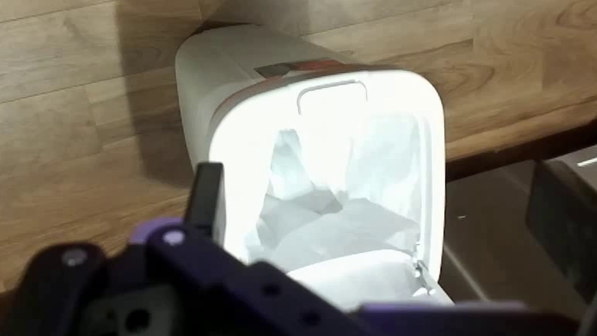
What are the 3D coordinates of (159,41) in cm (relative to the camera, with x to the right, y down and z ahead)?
(-29.0, -26.5, 115.0)

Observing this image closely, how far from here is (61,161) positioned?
118.2 centimetres

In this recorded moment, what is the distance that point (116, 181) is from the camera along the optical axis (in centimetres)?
124.0

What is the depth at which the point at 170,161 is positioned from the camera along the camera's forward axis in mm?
1263

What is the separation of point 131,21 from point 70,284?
3.629 ft

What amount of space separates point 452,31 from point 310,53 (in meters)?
0.65

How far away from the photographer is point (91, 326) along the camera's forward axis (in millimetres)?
103

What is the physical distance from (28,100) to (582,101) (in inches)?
56.01

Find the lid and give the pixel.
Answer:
(353, 274)

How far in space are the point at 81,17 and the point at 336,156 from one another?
577mm

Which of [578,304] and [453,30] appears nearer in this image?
[578,304]

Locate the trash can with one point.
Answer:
[221,66]

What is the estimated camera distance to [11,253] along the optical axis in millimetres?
1224

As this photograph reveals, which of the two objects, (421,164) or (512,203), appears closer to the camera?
(421,164)

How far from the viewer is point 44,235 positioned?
4.046 feet

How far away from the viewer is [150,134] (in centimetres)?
122.2

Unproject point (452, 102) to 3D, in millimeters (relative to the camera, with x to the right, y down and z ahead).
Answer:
(395, -169, 1457)

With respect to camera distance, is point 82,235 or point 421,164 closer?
point 421,164

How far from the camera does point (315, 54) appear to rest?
2.762 feet
